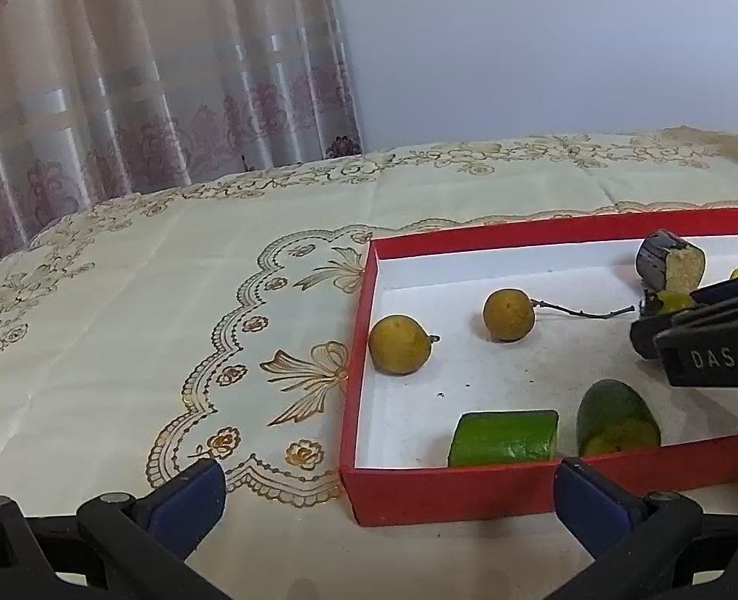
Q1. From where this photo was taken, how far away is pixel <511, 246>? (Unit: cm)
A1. 33.1

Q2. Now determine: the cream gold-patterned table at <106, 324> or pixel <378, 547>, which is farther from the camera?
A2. cream gold-patterned table at <106, 324>

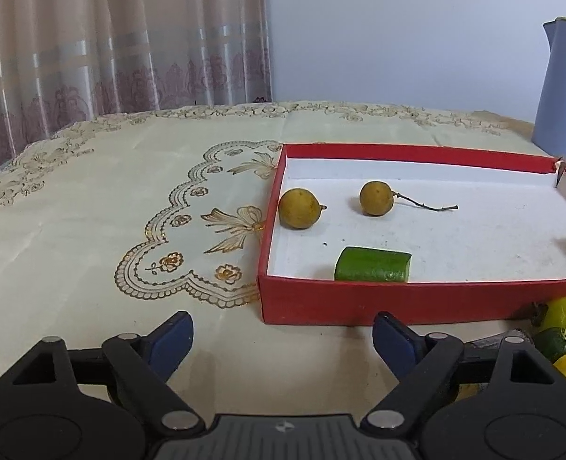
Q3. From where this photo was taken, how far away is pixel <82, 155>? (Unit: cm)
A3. 44.4

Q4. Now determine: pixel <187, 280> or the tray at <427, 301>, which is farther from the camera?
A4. pixel <187, 280>

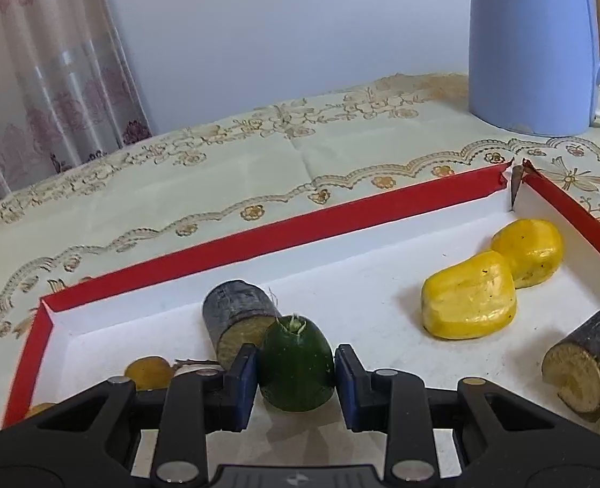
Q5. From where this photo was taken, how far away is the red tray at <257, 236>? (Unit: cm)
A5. 22.5

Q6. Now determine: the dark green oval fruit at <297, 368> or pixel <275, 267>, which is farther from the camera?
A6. pixel <275, 267>

